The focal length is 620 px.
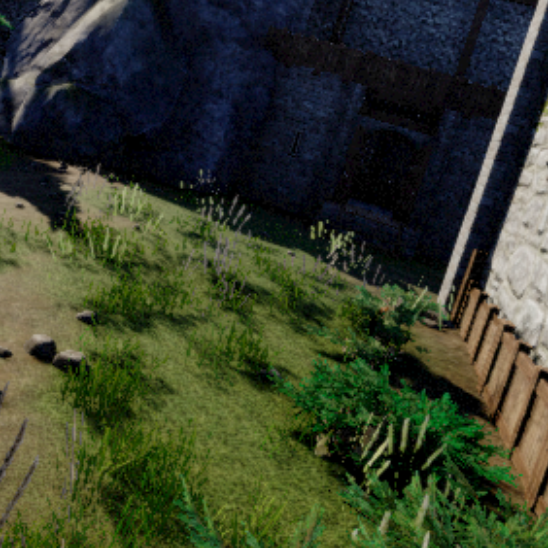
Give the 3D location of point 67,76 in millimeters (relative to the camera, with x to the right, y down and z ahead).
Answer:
(-6396, -6162, 18218)

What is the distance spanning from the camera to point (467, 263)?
42.0ft

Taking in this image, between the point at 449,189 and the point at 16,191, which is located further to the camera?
the point at 449,189

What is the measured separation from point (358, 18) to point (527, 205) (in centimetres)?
1817

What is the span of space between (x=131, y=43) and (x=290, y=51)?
5292 mm

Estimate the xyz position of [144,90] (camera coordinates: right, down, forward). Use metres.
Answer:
(-4.00, -5.77, 18.45)

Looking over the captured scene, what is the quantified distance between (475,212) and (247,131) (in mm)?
9915

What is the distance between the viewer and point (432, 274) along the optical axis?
17.2 meters

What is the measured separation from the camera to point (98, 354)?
694 centimetres

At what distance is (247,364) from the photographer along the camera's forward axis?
803 centimetres

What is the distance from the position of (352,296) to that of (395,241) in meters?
6.87

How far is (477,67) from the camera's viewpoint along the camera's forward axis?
25.8 meters

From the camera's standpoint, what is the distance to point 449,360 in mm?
10565

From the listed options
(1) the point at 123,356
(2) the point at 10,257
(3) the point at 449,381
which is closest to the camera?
(1) the point at 123,356

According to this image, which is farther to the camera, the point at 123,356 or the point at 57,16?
the point at 57,16

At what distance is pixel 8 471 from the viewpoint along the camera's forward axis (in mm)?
4728

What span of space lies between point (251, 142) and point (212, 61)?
3.02 metres

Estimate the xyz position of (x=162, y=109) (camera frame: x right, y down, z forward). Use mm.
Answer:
(-3470, -5189, 18616)

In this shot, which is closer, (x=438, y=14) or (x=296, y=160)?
(x=296, y=160)

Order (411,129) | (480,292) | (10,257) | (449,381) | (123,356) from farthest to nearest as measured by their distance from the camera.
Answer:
(411,129) > (480,292) > (449,381) > (10,257) > (123,356)

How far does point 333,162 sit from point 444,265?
479 centimetres

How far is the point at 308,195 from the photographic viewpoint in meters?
21.0

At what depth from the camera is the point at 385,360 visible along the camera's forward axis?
9.33m
